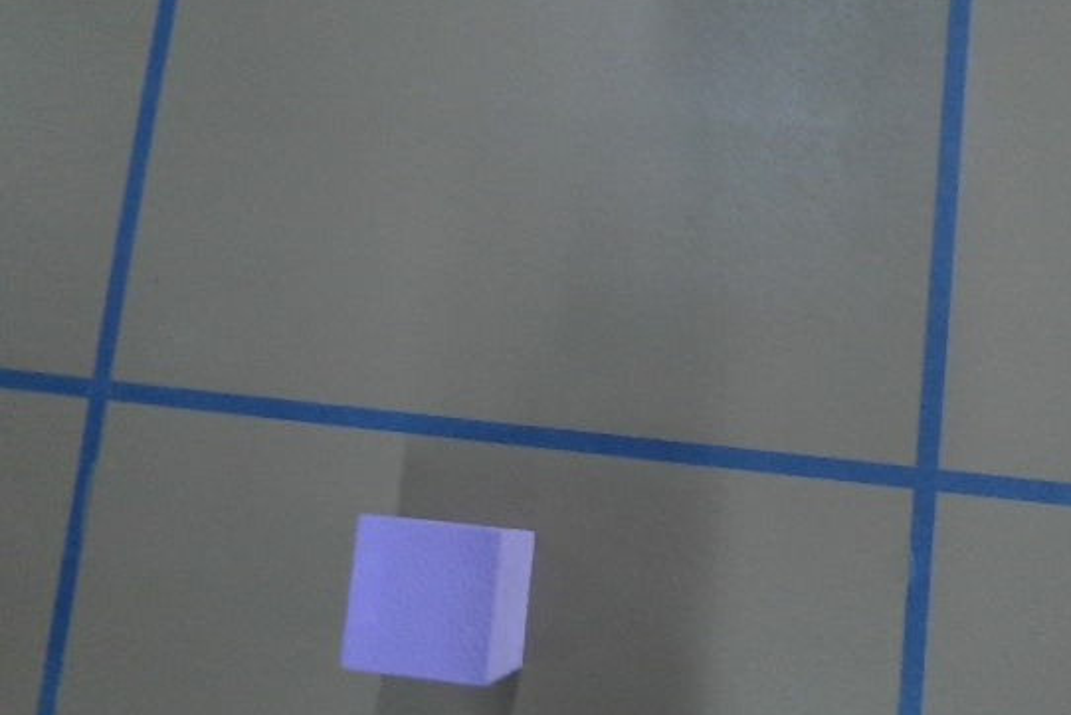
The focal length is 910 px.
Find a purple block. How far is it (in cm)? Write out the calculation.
Position in the image: (438, 601)
Edges: (429, 677), (447, 524)
Apparent size = √((447 − 429)² + (677 − 524)²) = 154 px
Actual size ≈ 6.0 cm
Depth = focal length × actual size / apparent size = 910 × 6.0 / 154 = 35.5 cm
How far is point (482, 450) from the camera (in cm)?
43.1
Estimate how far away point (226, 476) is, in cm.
44.1
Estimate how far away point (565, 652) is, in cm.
41.7
